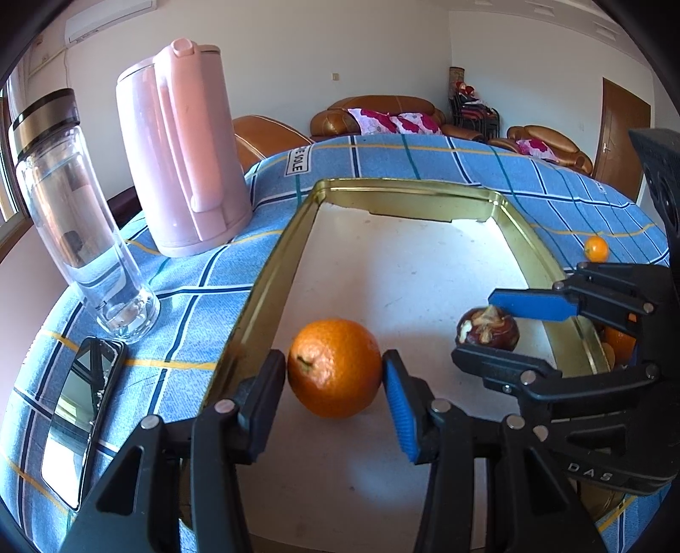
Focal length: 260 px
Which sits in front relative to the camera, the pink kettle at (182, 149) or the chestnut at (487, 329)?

the chestnut

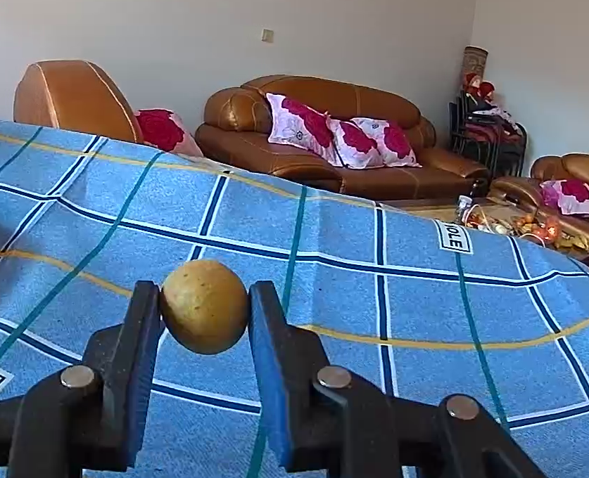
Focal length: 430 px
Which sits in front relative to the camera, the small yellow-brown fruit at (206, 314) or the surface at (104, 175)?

the small yellow-brown fruit at (206, 314)

